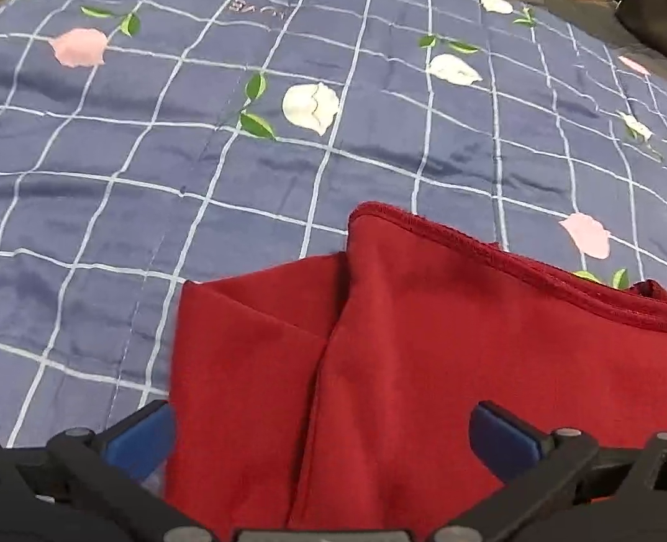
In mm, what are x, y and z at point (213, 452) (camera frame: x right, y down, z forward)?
(-53, 79, 185)

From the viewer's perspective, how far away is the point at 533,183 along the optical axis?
0.350m

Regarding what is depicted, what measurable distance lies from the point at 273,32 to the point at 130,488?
15.92 inches

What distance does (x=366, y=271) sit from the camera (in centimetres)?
23.4

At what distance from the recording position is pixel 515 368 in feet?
0.792

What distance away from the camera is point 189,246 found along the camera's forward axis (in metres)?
0.270

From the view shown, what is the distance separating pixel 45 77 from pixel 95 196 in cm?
14.0

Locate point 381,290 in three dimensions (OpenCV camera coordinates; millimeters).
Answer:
(24, 10, 233)

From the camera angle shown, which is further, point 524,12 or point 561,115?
point 524,12

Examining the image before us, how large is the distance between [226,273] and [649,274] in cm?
34.1

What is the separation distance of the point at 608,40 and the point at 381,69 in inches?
24.26

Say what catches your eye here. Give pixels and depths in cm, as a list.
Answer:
- blue floral quilt [133, 162]: 29.8 cm

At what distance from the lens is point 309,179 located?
0.315 metres

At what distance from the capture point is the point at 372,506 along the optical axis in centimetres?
18.2

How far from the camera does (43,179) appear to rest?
10.79 inches

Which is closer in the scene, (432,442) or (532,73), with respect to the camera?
(432,442)

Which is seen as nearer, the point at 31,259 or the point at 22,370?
the point at 22,370

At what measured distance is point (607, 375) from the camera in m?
0.241
